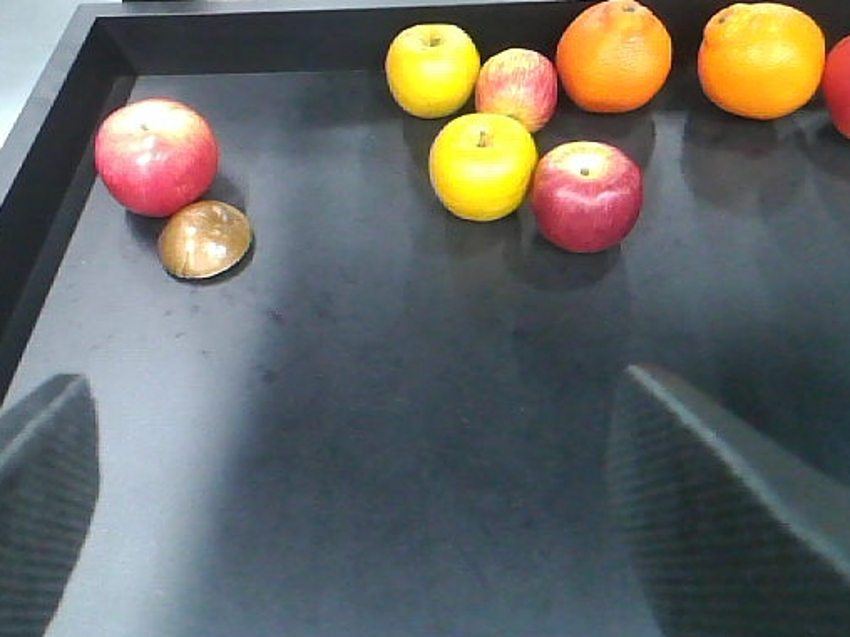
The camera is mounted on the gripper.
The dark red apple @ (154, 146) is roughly 0.091 m across.
